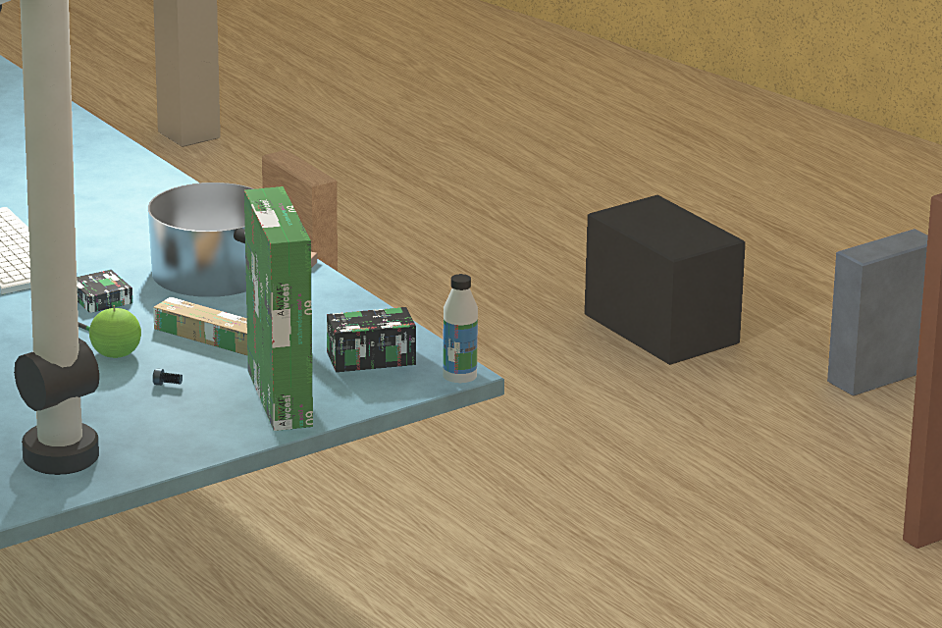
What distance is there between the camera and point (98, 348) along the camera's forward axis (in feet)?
15.147

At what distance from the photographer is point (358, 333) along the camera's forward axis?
4588mm

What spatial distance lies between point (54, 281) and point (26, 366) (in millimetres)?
144

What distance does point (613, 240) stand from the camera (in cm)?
647.9

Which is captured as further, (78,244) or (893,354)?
(893,354)

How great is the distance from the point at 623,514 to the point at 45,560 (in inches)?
43.31

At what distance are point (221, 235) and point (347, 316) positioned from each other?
295mm

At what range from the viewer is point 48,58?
4045 mm

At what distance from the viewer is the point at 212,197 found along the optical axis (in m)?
4.982

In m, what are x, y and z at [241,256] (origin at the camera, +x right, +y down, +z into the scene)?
(-0.364, -0.091, 4.833)

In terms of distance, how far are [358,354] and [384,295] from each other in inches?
83.40

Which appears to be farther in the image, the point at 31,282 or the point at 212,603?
the point at 212,603

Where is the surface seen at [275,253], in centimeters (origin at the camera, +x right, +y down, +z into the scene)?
(-27.7, -8.5, 431.3)

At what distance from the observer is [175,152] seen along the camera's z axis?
7455 mm

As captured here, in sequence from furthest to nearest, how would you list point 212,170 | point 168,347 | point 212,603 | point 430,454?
1. point 212,170
2. point 430,454
3. point 212,603
4. point 168,347

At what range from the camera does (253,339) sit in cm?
452.6

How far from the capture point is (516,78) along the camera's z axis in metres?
7.945
